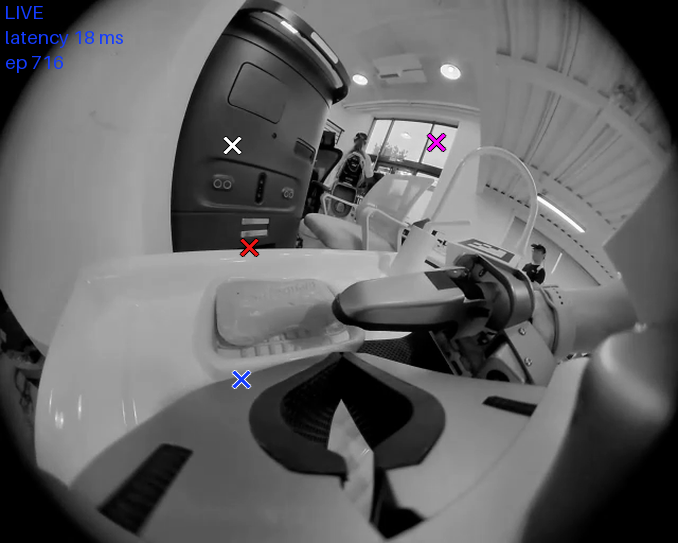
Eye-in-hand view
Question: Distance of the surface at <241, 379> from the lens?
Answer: 2.0 in

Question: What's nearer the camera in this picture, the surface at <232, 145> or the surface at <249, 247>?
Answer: The surface at <232, 145>

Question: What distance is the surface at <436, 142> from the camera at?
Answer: 153.1 in

